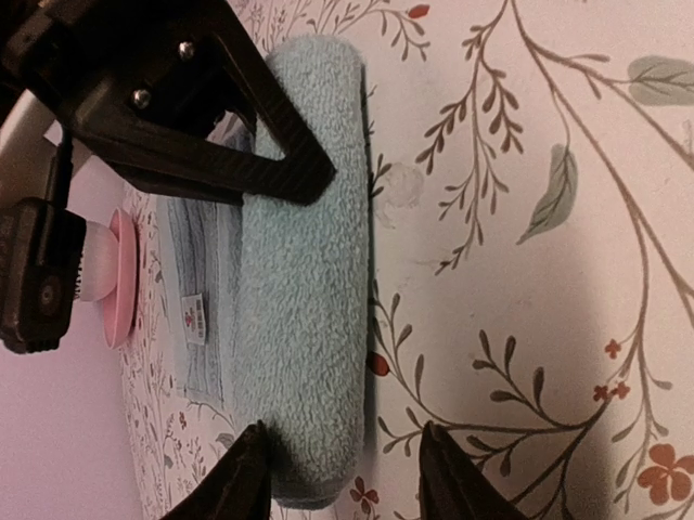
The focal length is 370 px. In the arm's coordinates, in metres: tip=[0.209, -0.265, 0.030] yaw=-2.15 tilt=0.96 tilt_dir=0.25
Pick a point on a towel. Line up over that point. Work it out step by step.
Towel: pixel (293, 368)
Where the gripper would land: (404, 421)
Gap right in the picture ≈ -0.011 m
Gap up in the picture ≈ 0.020 m
Picture right, in the arm's axes = (cos(yaw), sin(yaw)) = (cos(-2.15), sin(-2.15)) = (-0.547, -0.837)
Picture up, in the arm's axes = (-sin(yaw), cos(yaw)) = (0.837, -0.547)
Move = gap right × picture right + gap up × picture up = -0.011 × (-0.547, -0.837) + 0.020 × (0.837, -0.547) = (0.023, -0.002) m
Goal = tip + move = (0.209, -0.265) + (0.023, -0.002) = (0.232, -0.267) m
Distance to move = √(0.023² + (-0.002)²) = 0.023 m
Lined up before the move (within 0.02 m)? 0.023 ≥ 0.02, so no
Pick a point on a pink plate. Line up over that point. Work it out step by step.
Pink plate: pixel (119, 303)
Where the gripper would land: (404, 421)
Gap right in the picture ≈ -0.386 m
Gap up in the picture ≈ 0.037 m
Picture right, in the arm's axes = (cos(yaw), sin(yaw)) = (cos(-2.15), sin(-2.15)) = (-0.547, -0.837)
Picture up, in the arm's axes = (-sin(yaw), cos(yaw)) = (0.837, -0.547)
Move = gap right × picture right + gap up × picture up = -0.386 × (-0.547, -0.837) + 0.037 × (0.837, -0.547) = (0.242, 0.303) m
Goal = tip + move = (0.209, -0.265) + (0.242, 0.303) = (0.451, 0.038) m
Distance to move = √(0.242² + 0.303²) = 0.388 m
Lined up before the move (within 0.02 m)? 0.388 ≥ 0.02, so no
